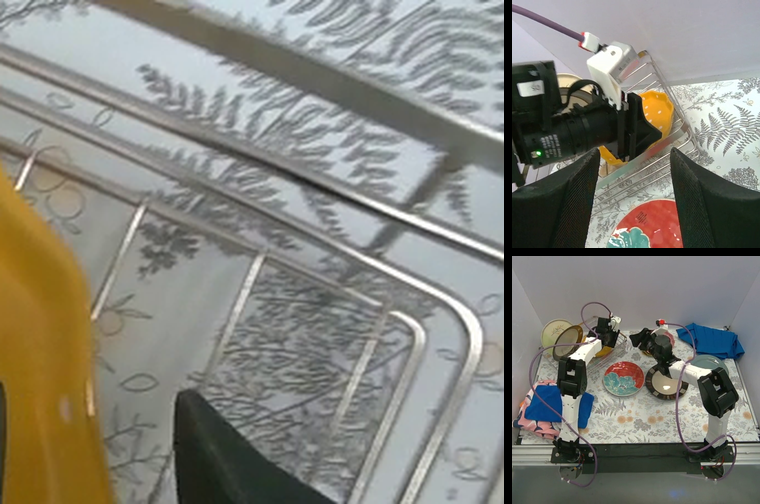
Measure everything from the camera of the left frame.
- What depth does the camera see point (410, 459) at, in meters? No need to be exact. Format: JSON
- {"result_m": 0.23}
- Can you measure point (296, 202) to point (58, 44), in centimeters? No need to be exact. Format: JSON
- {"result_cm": 7}
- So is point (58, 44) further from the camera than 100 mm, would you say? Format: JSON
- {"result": true}
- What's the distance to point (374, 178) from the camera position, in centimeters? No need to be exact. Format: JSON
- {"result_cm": 23}
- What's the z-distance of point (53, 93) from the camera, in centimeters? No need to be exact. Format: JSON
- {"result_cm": 23}
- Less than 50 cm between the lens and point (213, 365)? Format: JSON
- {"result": true}
